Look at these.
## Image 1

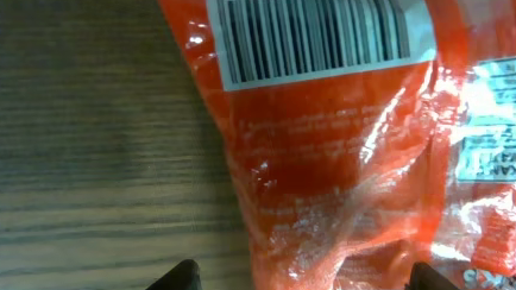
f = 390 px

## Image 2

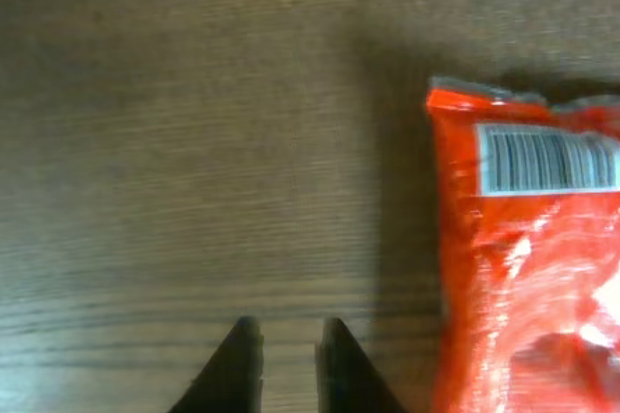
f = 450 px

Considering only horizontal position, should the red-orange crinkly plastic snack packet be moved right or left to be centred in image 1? left
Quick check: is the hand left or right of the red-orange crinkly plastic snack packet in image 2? left
